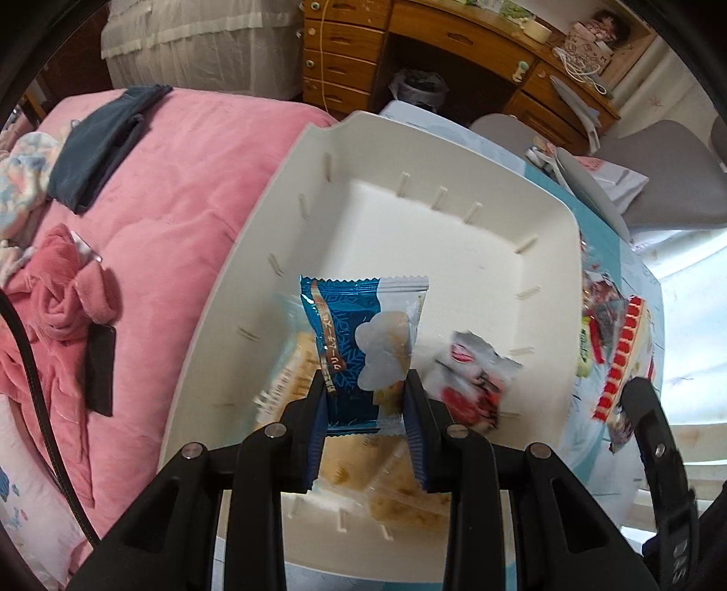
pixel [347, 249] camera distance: 25.2 cm
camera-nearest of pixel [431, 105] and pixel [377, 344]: pixel [377, 344]
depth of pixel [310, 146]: 19.2 cm
